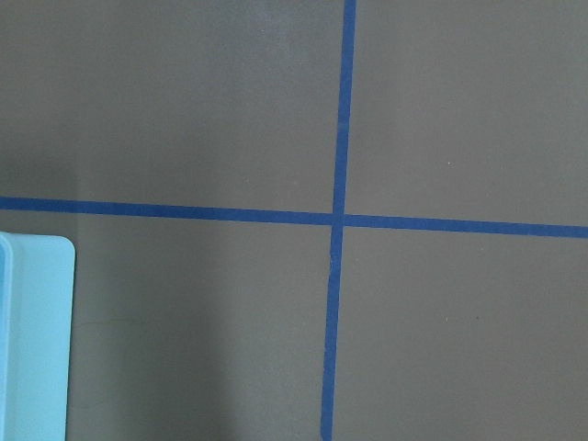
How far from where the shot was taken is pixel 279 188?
1.193 ft

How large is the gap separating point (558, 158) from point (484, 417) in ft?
0.792

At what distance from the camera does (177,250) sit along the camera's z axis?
0.358m

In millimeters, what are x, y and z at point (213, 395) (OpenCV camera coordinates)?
(-69, 150, 360)

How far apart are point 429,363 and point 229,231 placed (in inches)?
8.27

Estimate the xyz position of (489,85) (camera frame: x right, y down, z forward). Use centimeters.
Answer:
(17.3, -11.8, 37.6)

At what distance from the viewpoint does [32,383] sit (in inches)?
11.18

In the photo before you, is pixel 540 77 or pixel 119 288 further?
pixel 540 77

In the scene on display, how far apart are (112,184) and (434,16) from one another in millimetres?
313

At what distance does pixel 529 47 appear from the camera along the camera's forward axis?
37.8 centimetres

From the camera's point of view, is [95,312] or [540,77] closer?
[95,312]

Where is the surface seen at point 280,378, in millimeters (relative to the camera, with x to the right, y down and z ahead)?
(-12, 138, 364)

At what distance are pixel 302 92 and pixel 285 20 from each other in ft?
0.207

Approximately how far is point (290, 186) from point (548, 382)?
291mm

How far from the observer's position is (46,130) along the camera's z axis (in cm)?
35.0

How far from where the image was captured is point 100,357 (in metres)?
0.354

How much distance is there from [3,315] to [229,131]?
0.683 ft

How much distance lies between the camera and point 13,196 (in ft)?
1.142

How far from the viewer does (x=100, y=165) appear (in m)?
0.353

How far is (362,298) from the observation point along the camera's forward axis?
1.211ft
